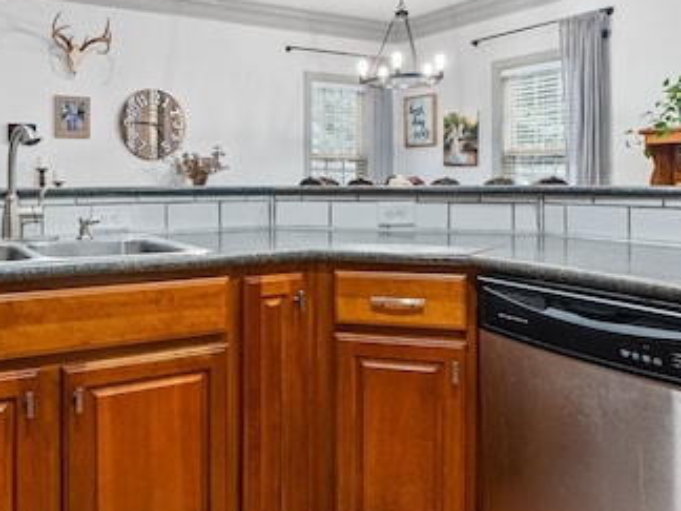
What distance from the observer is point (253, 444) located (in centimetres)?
191

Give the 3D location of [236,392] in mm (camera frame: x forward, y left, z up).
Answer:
(1864, 294, -372)

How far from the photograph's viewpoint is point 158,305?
5.54ft

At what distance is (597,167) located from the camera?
4704mm

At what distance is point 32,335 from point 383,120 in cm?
502

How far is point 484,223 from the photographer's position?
2.55 meters

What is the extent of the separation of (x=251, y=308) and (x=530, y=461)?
31.0 inches

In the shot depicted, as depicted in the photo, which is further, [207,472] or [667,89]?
[667,89]

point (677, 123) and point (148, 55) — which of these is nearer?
point (677, 123)

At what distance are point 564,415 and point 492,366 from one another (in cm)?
22

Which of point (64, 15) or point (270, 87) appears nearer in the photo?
point (64, 15)

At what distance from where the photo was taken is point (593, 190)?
2313 millimetres

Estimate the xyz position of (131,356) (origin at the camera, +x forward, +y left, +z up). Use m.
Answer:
(1.67, 0.53, -0.25)

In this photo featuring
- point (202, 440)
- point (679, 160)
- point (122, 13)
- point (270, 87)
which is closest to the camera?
point (202, 440)

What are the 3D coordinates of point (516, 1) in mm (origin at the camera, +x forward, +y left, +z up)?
(5103, -1299, 1926)

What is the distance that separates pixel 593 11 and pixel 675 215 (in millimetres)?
3004

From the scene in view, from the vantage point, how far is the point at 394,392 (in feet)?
6.42

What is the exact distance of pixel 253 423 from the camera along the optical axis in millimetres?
1901

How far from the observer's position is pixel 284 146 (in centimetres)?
559

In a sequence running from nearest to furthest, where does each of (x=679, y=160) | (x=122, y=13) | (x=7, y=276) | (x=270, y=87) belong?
(x=7, y=276) < (x=679, y=160) < (x=122, y=13) < (x=270, y=87)

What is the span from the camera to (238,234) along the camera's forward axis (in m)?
2.41

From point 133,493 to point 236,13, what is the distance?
4280mm

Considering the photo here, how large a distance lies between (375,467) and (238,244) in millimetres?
747
